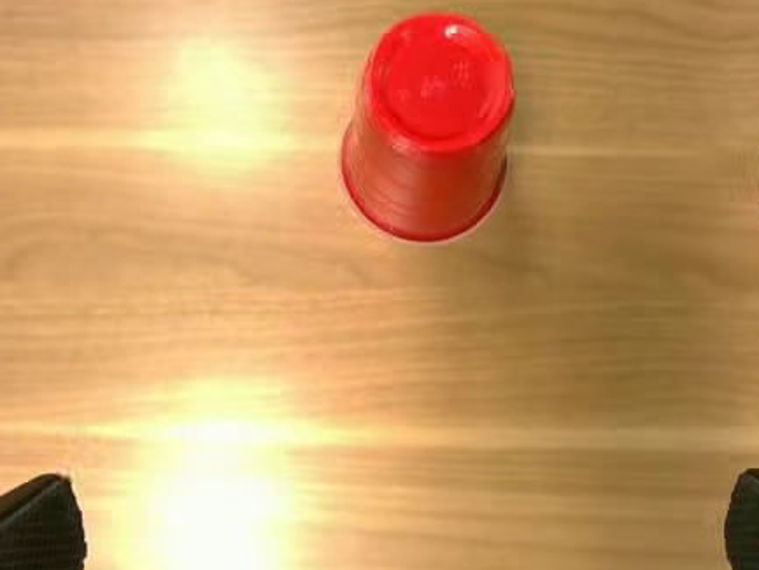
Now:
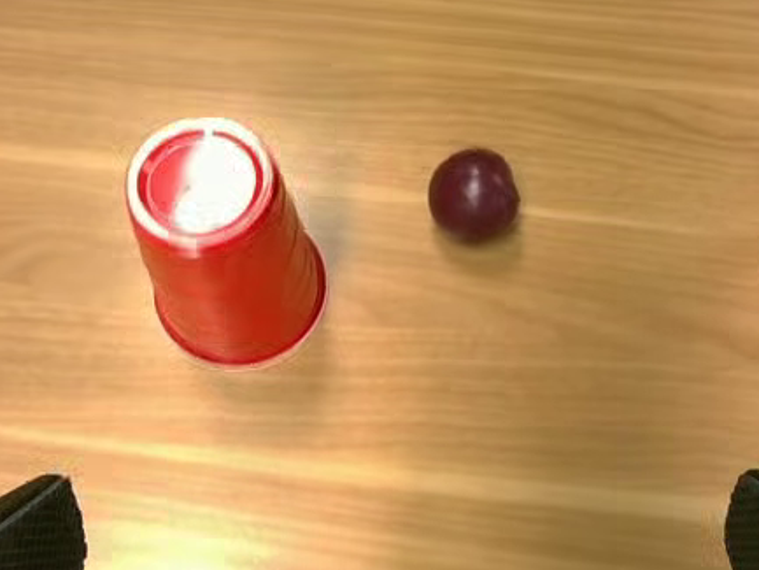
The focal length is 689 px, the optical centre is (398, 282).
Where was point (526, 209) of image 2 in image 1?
[508, 147]
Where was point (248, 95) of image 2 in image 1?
[202, 42]
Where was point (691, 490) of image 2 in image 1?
[679, 422]
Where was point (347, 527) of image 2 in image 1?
[355, 484]
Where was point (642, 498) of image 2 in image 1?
[626, 433]
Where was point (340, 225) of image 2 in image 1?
[318, 184]
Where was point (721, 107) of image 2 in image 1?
[719, 1]
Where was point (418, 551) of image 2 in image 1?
[420, 500]
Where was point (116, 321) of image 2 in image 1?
[109, 310]
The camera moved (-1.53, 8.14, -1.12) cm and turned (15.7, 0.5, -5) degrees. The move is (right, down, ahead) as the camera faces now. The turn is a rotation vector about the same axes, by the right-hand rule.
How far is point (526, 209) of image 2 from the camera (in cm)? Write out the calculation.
Match in image 1: (508, 147)
Lens distortion: small
With the camera's turn undone = (508, 147) rotated by (-15.7, -0.5, 5) degrees = (503, 347)
Parallax in y = 347 − 209 = 138 px
Pixels from centre = 347 − 282 = 65 px
Depth = (focal length × move down − pixels from centre × move ahead) ÷ parallax = (689 × 8.14 − 65 × (-1.12)) ÷ 138 = (5608.46 − (-72.8)) ÷ 138 = 5681.26 ÷ 138 = 41.2 cm
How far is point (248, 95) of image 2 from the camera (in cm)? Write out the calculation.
Match in image 1: (202, 42)
Lens distortion: small
With the camera's turn undone = (202, 42) rotated by (-15.7, -0.5, 5) degrees = (219, 224)
Parallax in y = 224 − 95 = 129 px
Pixels from centre = 224 − 282 = -58 px
Depth = (focal length × move down − pixels from centre × move ahead) ÷ parallax = (689 × 8.14 − (-58) × (-1.12)) ÷ 129 = (5608.46 − 64.96) ÷ 129 = 5543.5 ÷ 129 = 43.0 cm
